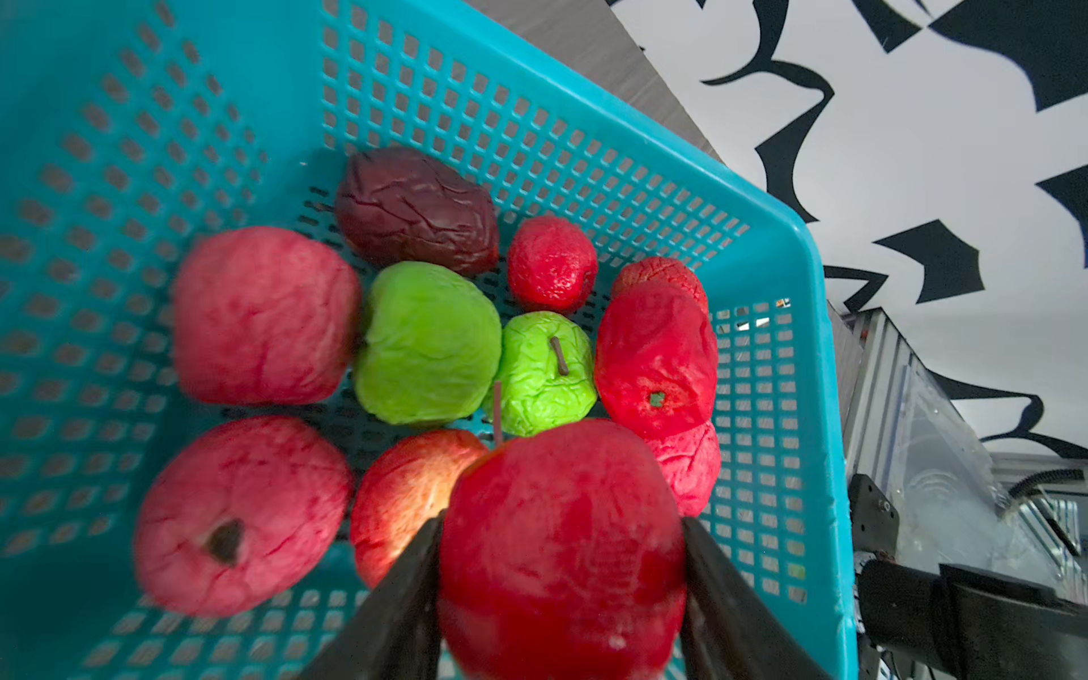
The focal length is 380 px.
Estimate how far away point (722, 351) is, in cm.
27.4
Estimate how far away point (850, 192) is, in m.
0.420
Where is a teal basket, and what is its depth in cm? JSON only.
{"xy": [187, 117], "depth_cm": 14.0}
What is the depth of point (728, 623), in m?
0.065
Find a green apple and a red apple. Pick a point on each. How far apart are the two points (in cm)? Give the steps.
Green apple: at (432, 327), depth ≈ 15.6 cm
Red apple: at (406, 487), depth ≈ 14.6 cm
Gap across the image ≈ 5.8 cm
Depth gap = 15.6 - 14.6 = 1.0 cm
Straight-line distance = √(gap across the image² + depth gap²) = √(5.8² + 1.0²) = 5.9 cm
